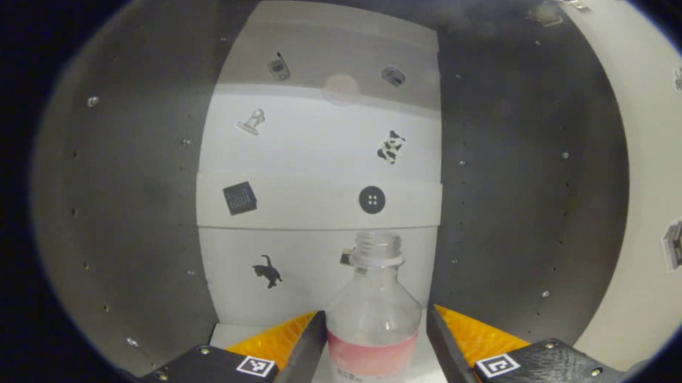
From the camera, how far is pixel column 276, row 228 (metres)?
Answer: 0.312 m
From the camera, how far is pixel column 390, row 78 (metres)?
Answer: 0.358 m
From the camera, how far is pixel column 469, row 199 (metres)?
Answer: 0.306 m
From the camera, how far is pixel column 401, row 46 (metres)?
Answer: 0.363 m
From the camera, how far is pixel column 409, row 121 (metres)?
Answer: 0.366 m
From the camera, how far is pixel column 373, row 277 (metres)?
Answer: 0.124 m
